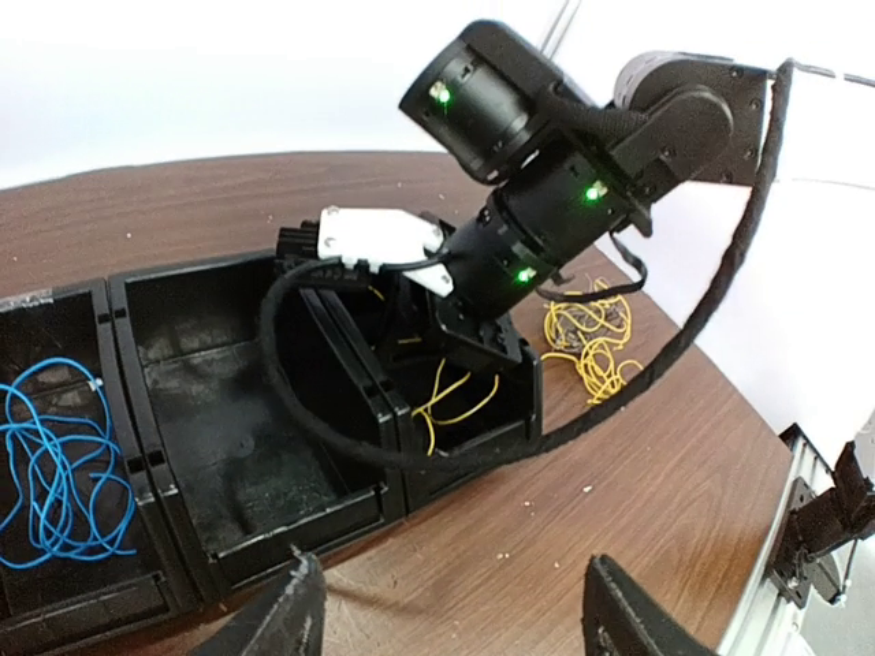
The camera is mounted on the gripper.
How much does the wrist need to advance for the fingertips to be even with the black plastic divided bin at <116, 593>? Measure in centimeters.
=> Still 2.2 centimeters.
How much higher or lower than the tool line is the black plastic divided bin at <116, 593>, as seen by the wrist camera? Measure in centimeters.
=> Target offset 7.4 centimeters down.
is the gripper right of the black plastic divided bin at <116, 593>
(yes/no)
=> yes
